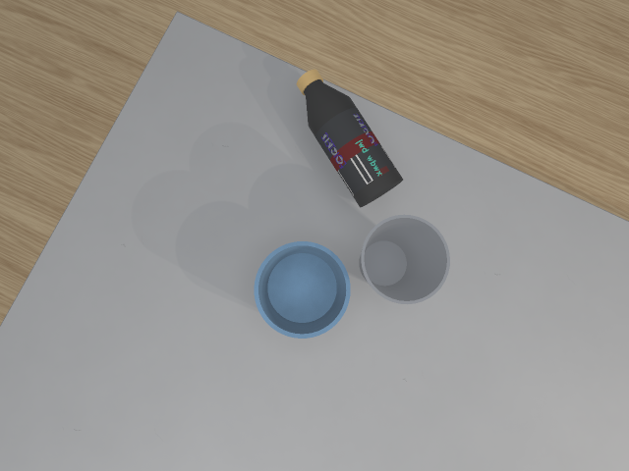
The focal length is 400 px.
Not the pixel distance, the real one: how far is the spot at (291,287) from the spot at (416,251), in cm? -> around 15.1cm
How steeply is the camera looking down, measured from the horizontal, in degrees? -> around 83°
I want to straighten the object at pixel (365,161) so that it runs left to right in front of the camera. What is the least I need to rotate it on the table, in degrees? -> around 58°
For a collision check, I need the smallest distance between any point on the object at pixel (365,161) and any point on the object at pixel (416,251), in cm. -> around 3.6cm
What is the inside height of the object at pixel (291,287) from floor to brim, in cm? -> around 7.7cm
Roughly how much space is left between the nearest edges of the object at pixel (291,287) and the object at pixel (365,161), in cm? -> around 6.7cm
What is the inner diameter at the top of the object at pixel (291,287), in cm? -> around 8.8cm
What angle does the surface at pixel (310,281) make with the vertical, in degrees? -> around 90°
